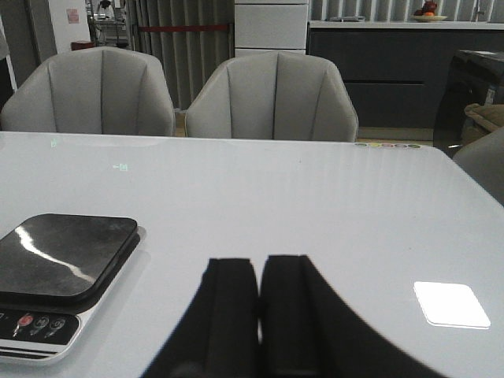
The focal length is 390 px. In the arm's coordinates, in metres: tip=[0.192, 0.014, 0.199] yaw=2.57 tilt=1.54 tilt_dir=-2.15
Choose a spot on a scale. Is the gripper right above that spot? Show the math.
Scale: at (68, 252)
Where the gripper would land: (259, 286)
Offset right in the image ~ -0.195 m
Offset up in the image ~ 0.247 m
Image right, in the arm's axes = (cos(yaw), sin(yaw)) = (cos(2.57), sin(2.57)) = (-0.841, 0.541)
Image up, in the arm's axes = (-sin(yaw), cos(yaw)) = (-0.541, -0.841)
Move = offset right * image right + offset up * image up = -0.195 * (-0.841, 0.541) + 0.247 * (-0.541, -0.841) = (0.030, -0.313) m
Goal = tip + move = (0.192, 0.014) + (0.030, -0.313) = (0.222, -0.299) m
Distance to move = sqrt(0.030**2 + (-0.313)**2) = 0.314 m
Lined up (within 0.02 m)? 0.314 >= 0.02, so no
